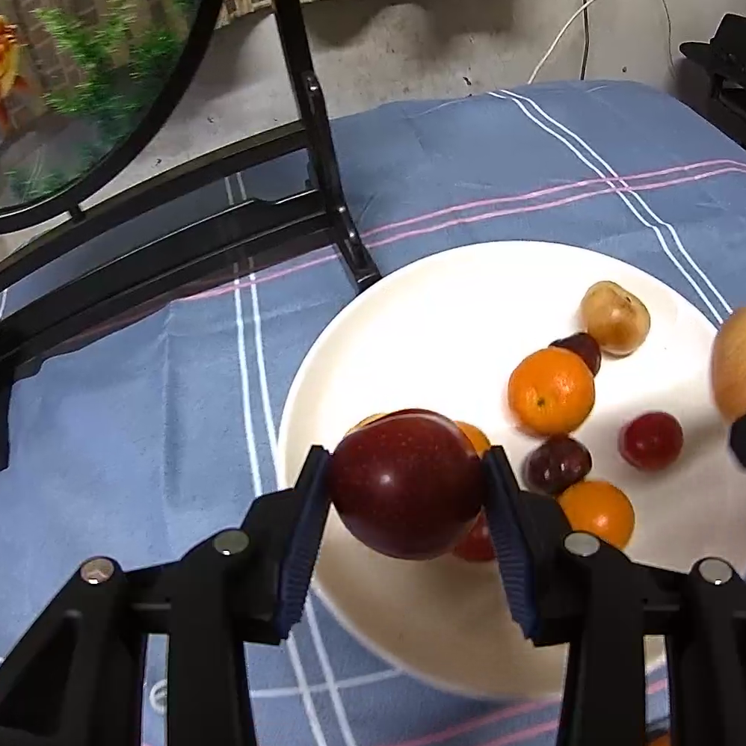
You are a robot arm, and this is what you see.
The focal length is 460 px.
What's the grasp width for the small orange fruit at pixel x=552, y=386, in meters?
roughly 0.043 m
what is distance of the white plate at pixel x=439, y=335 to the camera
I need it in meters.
It's roughly 0.273 m from the lens.
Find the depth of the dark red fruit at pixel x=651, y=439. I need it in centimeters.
The camera is 19.9 cm from the dark red fruit at pixel x=651, y=439.
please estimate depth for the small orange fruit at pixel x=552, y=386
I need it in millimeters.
210 mm from the camera.
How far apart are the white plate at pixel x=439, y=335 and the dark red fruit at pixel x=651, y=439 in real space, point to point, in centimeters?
Looks like 13.5 cm.
